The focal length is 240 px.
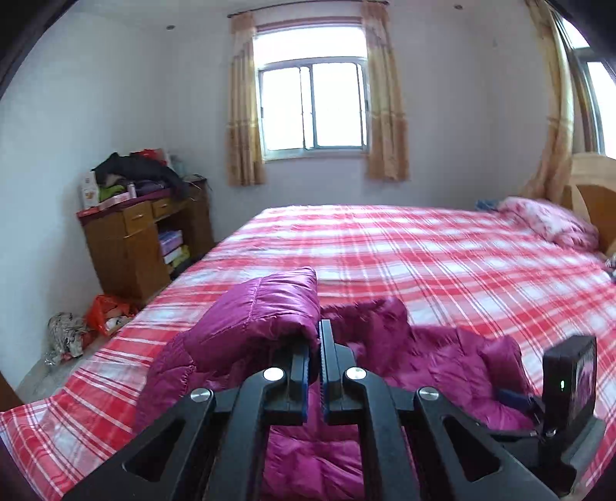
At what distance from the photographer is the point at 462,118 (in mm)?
1649

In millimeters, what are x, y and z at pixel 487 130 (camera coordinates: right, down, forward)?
(1832, -1385, 1622)

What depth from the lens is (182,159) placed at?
2.106m

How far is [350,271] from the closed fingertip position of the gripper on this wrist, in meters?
0.501

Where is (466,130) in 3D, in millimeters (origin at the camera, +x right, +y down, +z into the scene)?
(1568, -1342, 1693)

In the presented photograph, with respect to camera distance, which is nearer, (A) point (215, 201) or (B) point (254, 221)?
(B) point (254, 221)

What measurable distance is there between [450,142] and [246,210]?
2.196 metres

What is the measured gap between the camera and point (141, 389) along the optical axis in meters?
0.266

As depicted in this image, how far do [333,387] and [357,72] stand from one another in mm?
2616

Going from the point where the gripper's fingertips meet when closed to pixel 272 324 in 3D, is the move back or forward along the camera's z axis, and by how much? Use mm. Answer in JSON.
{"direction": "back", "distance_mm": 25}

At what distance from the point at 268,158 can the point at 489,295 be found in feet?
7.151

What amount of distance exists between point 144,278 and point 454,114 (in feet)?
10.024

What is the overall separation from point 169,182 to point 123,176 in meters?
0.422

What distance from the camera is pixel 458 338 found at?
329 millimetres

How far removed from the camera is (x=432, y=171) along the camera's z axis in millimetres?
1948

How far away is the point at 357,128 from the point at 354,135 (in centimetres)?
8.1

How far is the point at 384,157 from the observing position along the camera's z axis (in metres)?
1.892

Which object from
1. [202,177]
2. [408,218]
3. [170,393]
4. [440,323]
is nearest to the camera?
[170,393]

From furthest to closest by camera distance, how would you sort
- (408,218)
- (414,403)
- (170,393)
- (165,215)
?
(165,215) > (408,218) > (170,393) > (414,403)

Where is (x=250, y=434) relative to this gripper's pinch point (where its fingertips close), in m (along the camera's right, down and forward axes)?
(-0.016, 0.011, -0.079)

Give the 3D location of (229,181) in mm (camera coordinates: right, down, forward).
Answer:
(-776, -820, 2133)

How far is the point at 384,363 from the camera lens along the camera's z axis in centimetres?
30.9

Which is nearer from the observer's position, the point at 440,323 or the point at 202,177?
the point at 440,323

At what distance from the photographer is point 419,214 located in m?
1.246

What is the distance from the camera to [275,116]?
2021mm

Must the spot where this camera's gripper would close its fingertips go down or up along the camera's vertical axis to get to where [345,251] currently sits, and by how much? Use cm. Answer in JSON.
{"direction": "up", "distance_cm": 7.8}

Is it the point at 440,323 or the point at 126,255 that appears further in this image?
the point at 126,255
